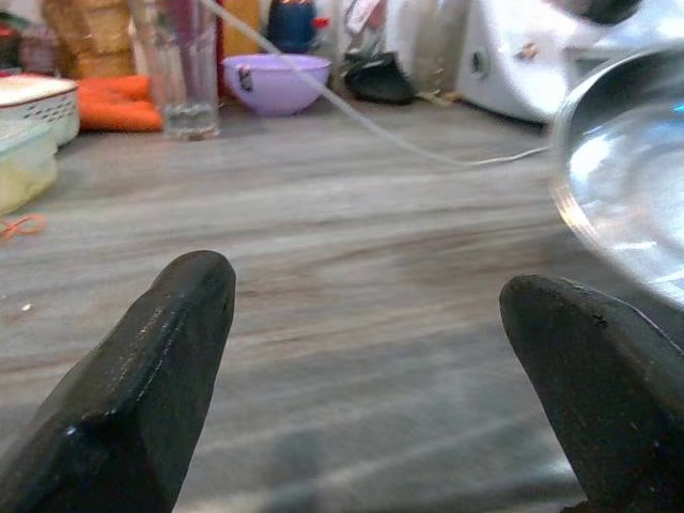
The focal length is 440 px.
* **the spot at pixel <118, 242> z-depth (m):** 0.25
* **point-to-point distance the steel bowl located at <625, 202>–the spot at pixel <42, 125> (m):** 0.38
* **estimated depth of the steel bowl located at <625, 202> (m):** 0.22
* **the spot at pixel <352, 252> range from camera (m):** 0.25
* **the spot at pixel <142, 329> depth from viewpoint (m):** 0.07
